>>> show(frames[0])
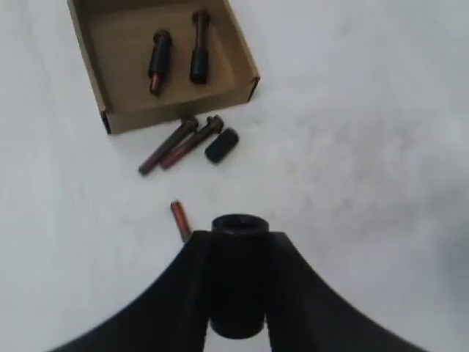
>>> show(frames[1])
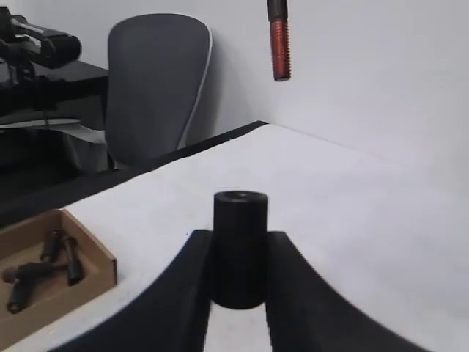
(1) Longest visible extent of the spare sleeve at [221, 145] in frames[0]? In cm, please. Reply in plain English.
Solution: The real-world length of the spare sleeve at [221, 145] in frames[0] comes to approximately 3.9 cm.
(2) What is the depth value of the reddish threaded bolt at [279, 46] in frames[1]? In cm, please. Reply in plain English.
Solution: The reddish threaded bolt at [279, 46] in frames[1] lies at roughly 17.2 cm from the camera.
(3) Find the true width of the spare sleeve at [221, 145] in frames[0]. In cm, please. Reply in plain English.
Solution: The true width of the spare sleeve at [221, 145] in frames[0] is 1.8 cm.
